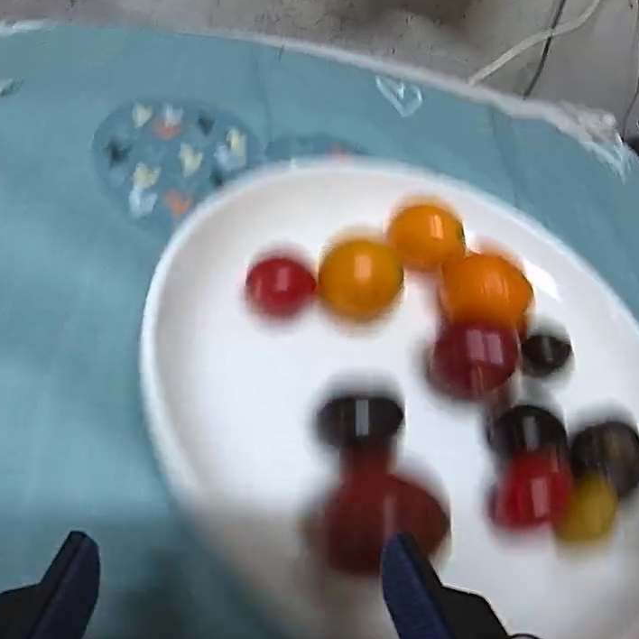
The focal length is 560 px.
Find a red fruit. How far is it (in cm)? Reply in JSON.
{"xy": [281, 282], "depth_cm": 21.5}
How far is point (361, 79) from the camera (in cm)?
39.8
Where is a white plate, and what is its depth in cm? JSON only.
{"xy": [236, 384], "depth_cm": 20.8}
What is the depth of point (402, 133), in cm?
35.5
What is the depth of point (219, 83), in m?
0.337
